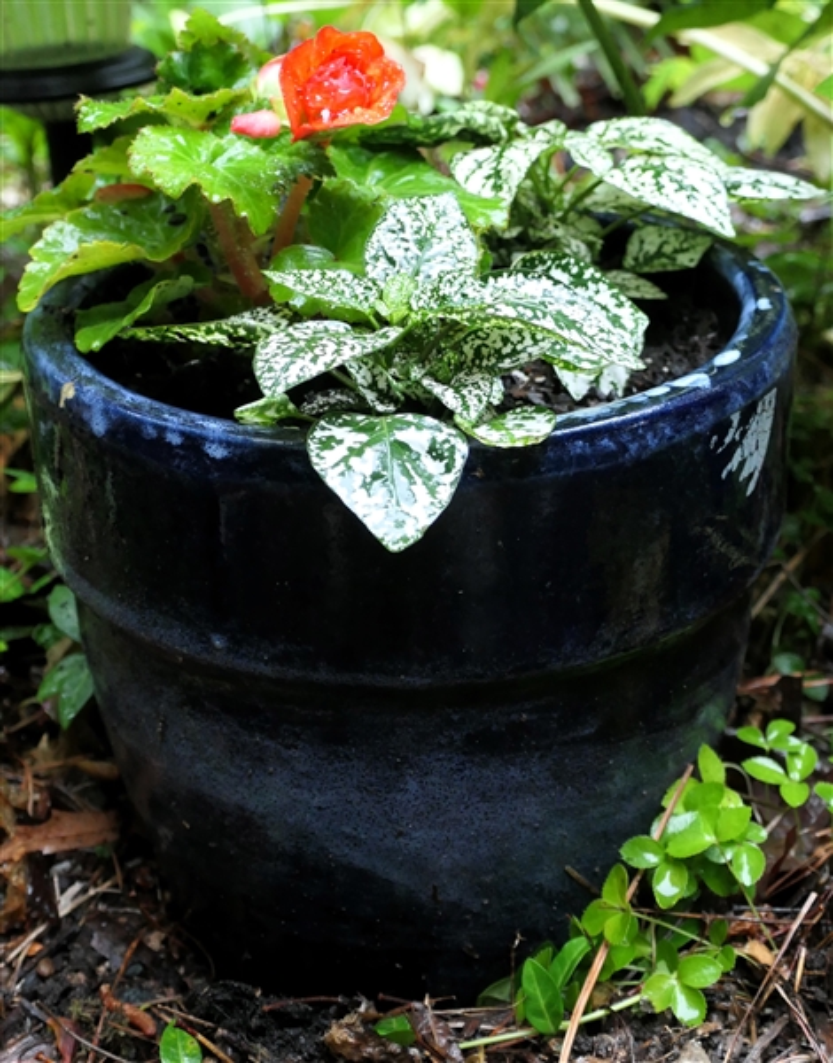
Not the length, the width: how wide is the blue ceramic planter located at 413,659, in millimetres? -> Roughly 317 millimetres.
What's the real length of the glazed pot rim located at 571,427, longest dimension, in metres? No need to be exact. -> Roughly 0.30 metres.
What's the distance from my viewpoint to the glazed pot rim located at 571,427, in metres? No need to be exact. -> Roughly 0.63 metres.
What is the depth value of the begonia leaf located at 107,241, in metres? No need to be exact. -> Roughly 0.69 metres.
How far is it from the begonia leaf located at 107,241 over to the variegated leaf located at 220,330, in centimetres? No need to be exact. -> Roughly 7 centimetres.
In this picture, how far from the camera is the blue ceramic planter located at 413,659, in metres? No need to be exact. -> Roughly 0.63 metres.
